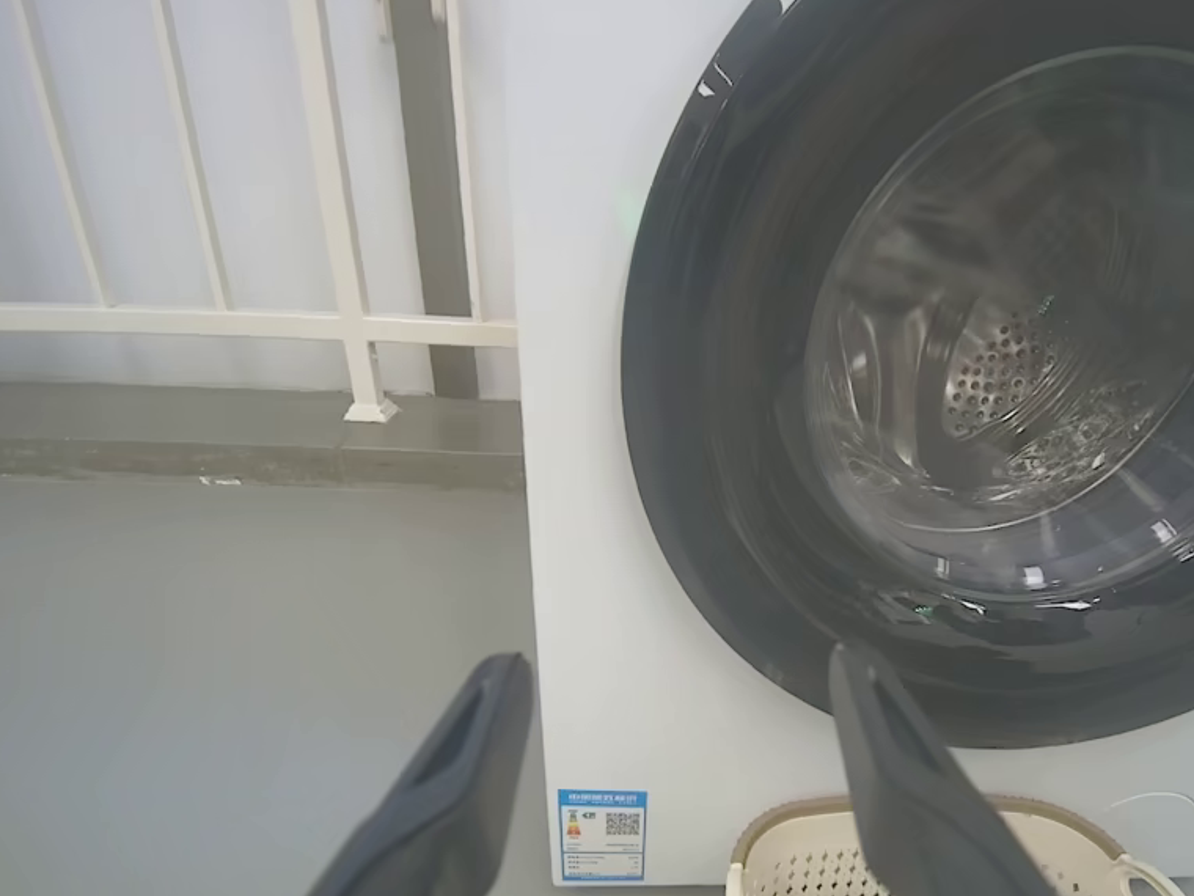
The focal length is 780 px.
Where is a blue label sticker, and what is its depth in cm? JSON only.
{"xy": [600, 815], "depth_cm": 57.0}
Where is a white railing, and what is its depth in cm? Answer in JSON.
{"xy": [349, 327], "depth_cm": 106.0}
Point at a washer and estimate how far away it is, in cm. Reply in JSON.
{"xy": [1040, 280], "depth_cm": 44.2}
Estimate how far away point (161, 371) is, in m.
1.130
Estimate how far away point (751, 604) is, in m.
0.452
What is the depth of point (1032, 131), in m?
0.380
